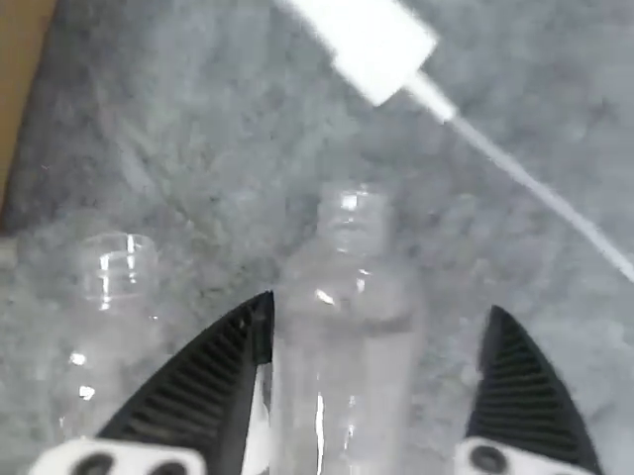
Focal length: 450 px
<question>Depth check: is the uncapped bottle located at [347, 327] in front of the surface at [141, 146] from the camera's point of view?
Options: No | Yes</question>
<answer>No</answer>
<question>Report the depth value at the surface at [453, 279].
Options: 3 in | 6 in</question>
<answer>6 in</answer>
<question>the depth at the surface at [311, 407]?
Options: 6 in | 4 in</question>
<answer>6 in</answer>
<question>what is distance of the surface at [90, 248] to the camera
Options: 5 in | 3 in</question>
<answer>5 in</answer>
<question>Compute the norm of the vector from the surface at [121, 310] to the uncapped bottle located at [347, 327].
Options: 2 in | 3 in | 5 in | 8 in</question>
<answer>3 in</answer>
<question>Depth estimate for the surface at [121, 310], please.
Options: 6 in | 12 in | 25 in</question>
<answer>6 in</answer>
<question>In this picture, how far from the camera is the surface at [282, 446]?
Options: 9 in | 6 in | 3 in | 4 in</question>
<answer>6 in</answer>
